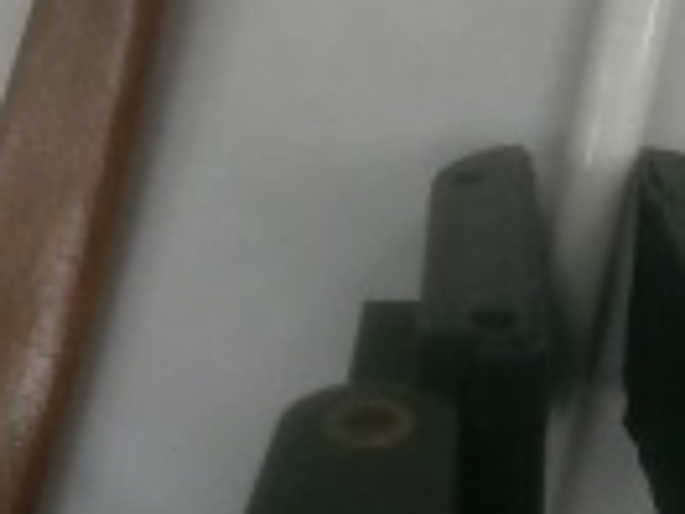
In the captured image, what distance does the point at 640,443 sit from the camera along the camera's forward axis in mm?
87

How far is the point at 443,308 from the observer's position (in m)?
0.075

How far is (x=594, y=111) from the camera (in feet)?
0.333

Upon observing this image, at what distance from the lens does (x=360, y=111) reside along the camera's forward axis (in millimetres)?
108

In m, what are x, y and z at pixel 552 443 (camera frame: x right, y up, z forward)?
(0.019, -0.017, 0.100)

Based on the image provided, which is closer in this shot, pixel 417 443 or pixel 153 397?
pixel 417 443

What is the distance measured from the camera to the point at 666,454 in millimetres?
79

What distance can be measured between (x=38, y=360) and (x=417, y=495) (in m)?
0.057

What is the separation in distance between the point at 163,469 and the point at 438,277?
52 millimetres

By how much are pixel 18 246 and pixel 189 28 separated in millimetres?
25

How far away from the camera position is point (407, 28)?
0.347 ft

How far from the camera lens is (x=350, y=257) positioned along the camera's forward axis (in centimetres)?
11.2

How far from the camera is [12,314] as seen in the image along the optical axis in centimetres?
10.9

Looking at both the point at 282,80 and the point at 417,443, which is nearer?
the point at 417,443

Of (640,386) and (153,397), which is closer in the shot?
(640,386)

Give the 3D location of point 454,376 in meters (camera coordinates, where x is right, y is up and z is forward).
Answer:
(0.007, -0.007, 0.072)

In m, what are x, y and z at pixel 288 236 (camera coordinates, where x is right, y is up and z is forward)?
(-0.005, 0.002, 0.112)

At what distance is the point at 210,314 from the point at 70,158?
0.070 feet

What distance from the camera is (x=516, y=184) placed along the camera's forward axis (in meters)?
0.089
